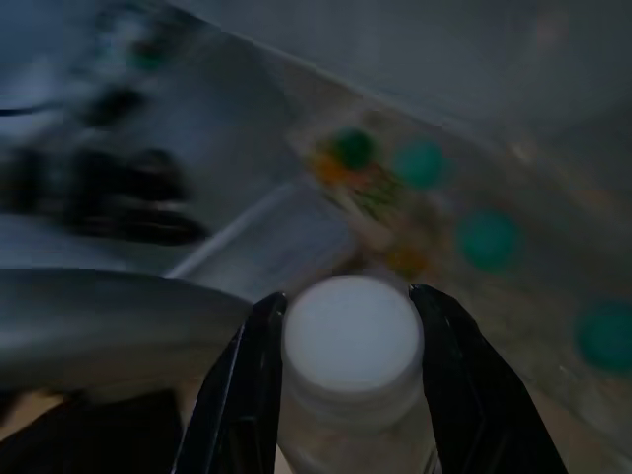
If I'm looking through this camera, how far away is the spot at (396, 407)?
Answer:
87 mm.
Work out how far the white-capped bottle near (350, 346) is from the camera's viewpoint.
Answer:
It's 88 mm away.
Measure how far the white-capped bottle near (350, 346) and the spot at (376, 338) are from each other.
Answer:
About 6 mm, straight-line.
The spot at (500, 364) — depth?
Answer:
76 mm.
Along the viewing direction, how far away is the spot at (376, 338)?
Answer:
I'd say 89 mm.
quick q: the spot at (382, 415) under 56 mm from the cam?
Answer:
No.
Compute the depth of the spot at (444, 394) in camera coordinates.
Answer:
Somewhere near 79 mm.
